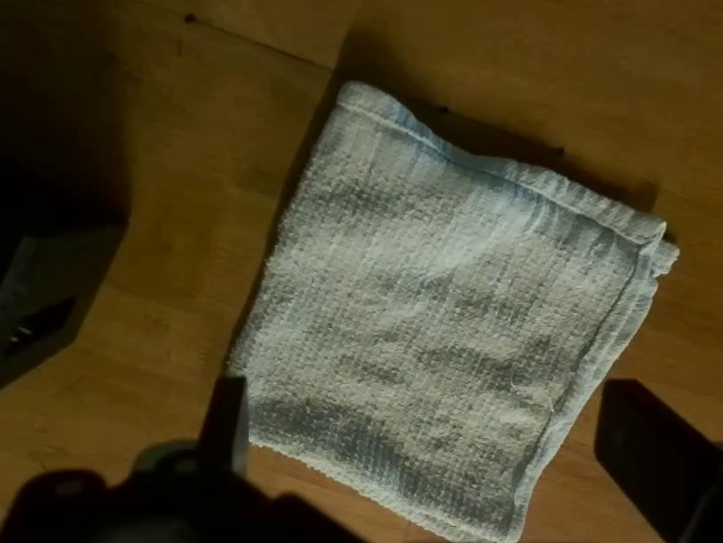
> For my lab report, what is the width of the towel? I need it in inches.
~7.7 inches
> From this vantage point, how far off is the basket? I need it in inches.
~11.6 inches
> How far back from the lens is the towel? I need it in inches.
~14.1 inches
